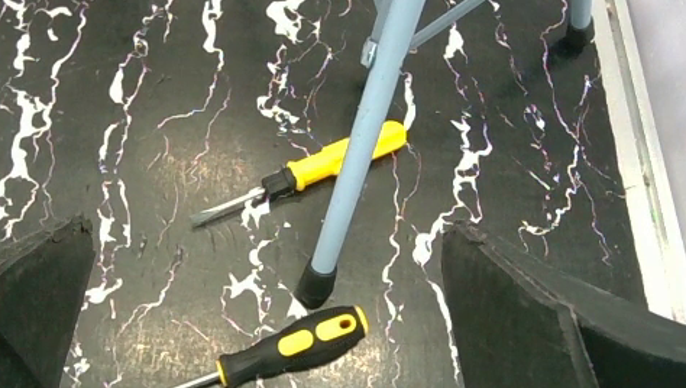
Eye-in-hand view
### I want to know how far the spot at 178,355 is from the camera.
34.9cm.

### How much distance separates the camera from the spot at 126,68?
41.5cm.

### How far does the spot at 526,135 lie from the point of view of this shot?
44.3cm.

